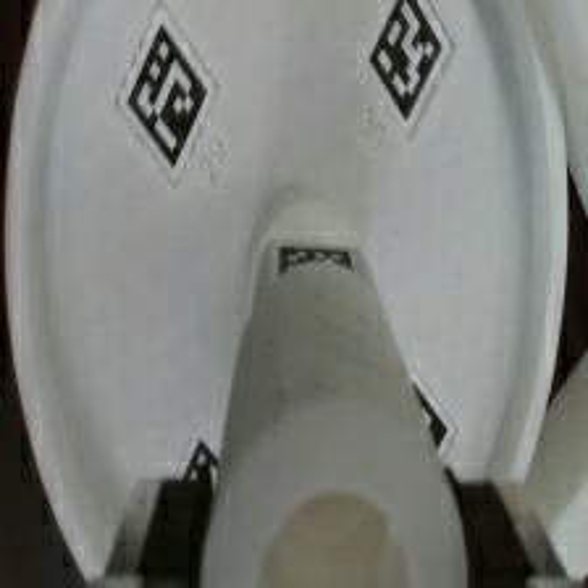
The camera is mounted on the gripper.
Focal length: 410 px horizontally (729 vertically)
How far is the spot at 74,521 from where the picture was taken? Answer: 159 millimetres
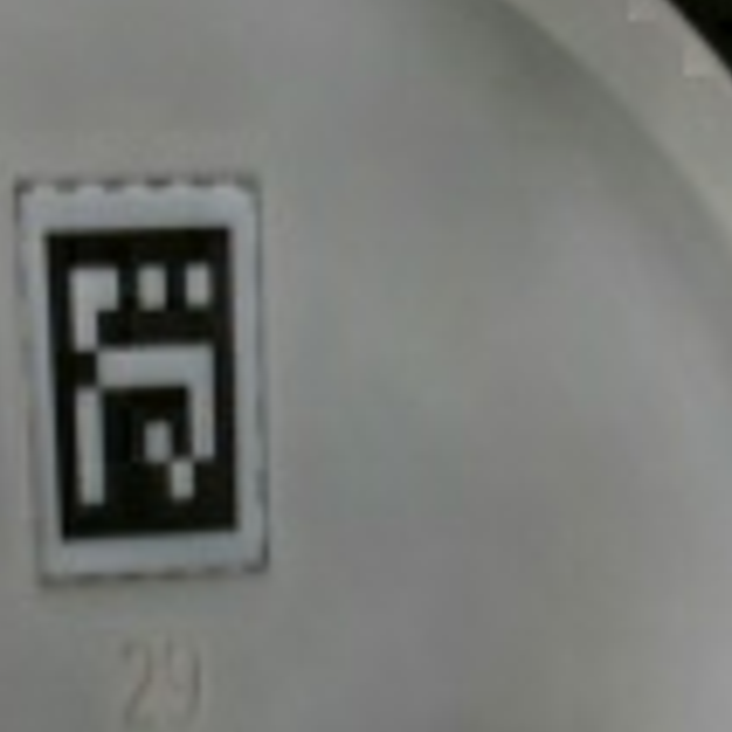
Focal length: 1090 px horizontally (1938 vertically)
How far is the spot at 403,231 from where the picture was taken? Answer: 118 millimetres
